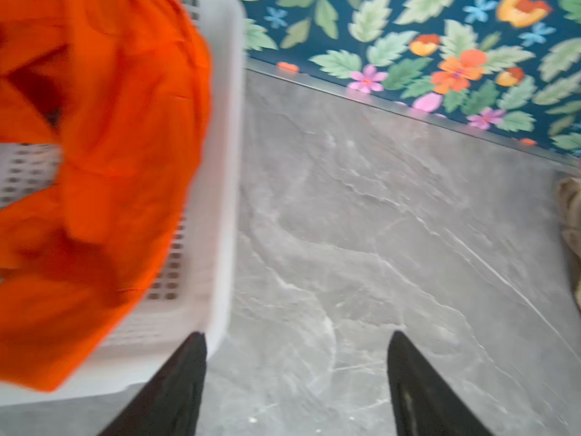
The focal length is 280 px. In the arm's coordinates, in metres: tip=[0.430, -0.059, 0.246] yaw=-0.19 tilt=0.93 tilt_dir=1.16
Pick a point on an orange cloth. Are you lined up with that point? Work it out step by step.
Orange cloth: at (110, 109)
Spot straight below the gripper: (233, 334)
Offset right in the image ≈ -0.126 m
Offset up in the image ≈ 0.164 m
Image right, in the arm's axes = (cos(yaw), sin(yaw)) = (cos(-0.19), sin(-0.19)) = (0.982, -0.189)
Image up, in the arm's axes = (-sin(yaw), cos(yaw)) = (0.189, 0.982)
Move = offset right · image right + offset up · image up = -0.126 · (0.982, -0.189) + 0.164 · (0.189, 0.982) = (-0.093, 0.185) m
Goal = tip + move = (0.430, -0.059) + (-0.093, 0.185) = (0.337, 0.126) m
Length of the move = √((-0.093)² + 0.185²) = 0.207 m
Lined up (within 0.02 m)? 0.207 ≥ 0.02, so no
